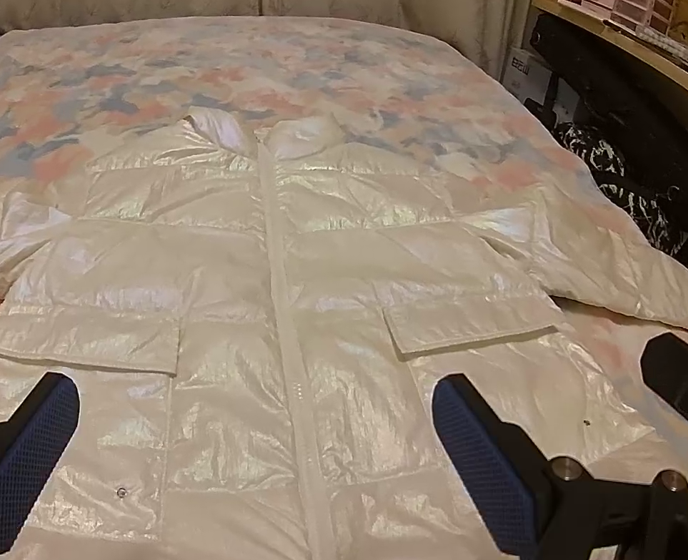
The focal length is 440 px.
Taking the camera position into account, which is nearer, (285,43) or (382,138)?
(382,138)

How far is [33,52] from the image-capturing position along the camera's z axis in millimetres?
994

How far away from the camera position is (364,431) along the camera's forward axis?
360mm

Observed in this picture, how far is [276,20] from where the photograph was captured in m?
1.452

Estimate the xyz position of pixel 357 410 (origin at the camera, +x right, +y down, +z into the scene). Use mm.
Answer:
(14, 112, 371)

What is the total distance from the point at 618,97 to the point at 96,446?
158.3 centimetres

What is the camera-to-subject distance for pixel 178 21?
1.358 m

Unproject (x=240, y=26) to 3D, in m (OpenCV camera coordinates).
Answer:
(-0.333, -0.888, 1.340)

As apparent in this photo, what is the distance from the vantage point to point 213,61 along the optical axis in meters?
1.030

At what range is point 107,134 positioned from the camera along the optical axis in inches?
26.57

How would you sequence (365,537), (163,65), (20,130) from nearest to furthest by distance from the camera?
(365,537) → (20,130) → (163,65)

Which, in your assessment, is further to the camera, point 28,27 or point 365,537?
point 28,27

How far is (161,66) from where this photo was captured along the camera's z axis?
3.159 ft

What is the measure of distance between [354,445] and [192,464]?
13.1 centimetres

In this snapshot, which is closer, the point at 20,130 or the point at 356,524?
the point at 356,524

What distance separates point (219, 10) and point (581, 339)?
1.658m

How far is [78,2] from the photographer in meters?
1.258

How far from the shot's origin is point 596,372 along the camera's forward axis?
44.0 cm

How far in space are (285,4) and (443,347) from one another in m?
1.583

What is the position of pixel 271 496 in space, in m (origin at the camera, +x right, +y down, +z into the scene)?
(-0.049, 0.166, 0.306)

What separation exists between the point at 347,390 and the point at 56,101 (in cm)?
87.4

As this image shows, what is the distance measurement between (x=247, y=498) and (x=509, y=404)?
0.251m

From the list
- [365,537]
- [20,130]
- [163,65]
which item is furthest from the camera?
[163,65]
